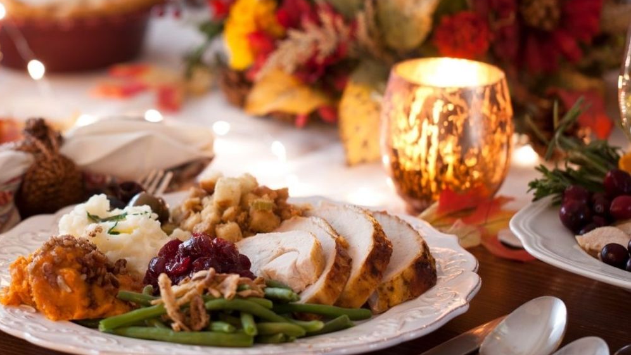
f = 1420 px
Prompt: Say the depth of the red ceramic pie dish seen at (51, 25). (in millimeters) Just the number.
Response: 1254

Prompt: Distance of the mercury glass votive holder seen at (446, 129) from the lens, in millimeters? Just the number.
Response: 897

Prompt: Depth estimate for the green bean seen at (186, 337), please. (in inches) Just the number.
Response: 28.7

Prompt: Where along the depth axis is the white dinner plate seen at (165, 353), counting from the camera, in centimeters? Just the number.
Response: 71.8

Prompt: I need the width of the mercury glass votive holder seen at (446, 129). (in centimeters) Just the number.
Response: 8.3

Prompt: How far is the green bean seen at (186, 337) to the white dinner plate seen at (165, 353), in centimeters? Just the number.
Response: 1.7

